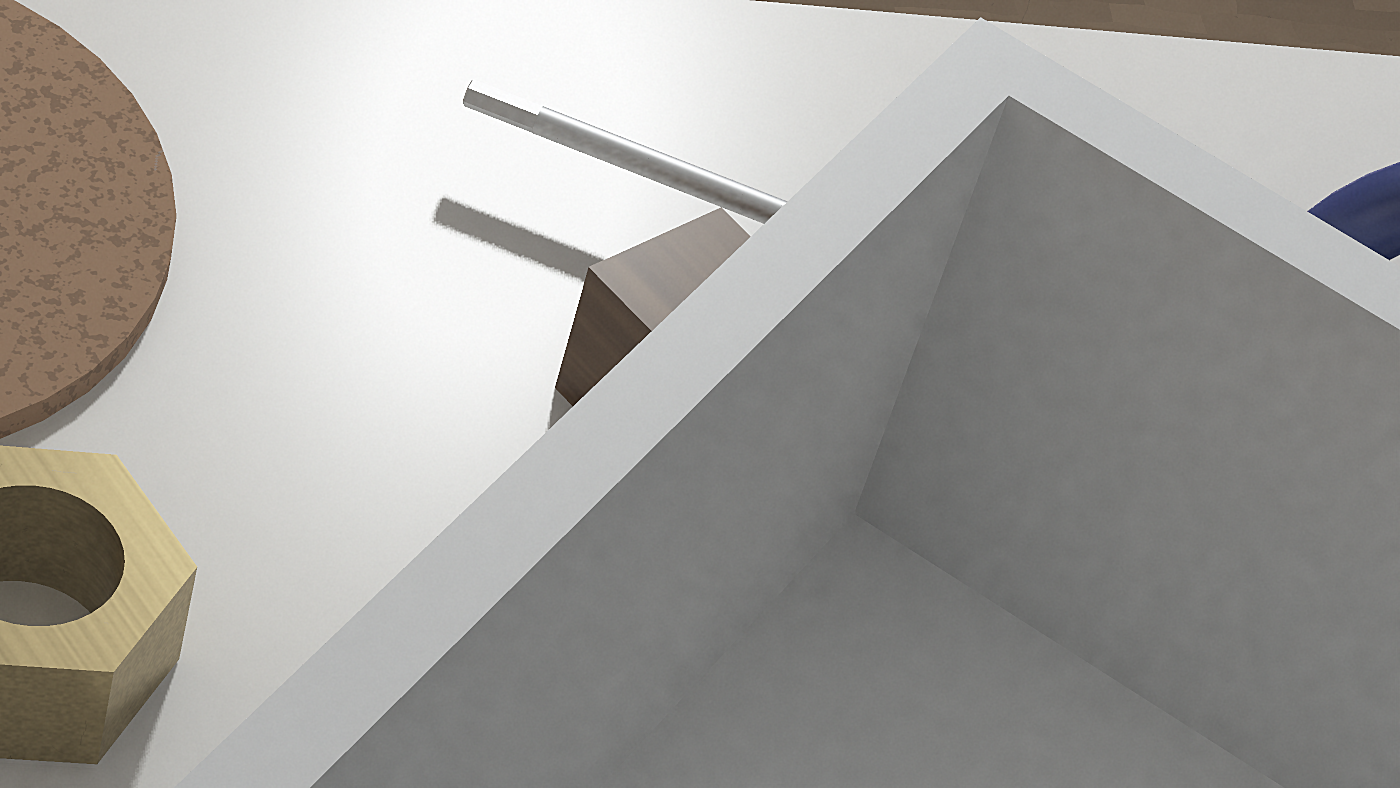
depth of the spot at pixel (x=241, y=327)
About 0.509 m
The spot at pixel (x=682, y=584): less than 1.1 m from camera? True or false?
True
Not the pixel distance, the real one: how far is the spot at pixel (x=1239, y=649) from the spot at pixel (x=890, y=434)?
About 0.050 m
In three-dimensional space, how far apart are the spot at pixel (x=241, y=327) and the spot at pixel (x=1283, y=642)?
About 0.135 m
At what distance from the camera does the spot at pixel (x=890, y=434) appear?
About 0.495 m
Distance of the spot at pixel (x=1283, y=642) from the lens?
About 0.478 m
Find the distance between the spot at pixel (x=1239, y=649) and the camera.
About 0.482 m
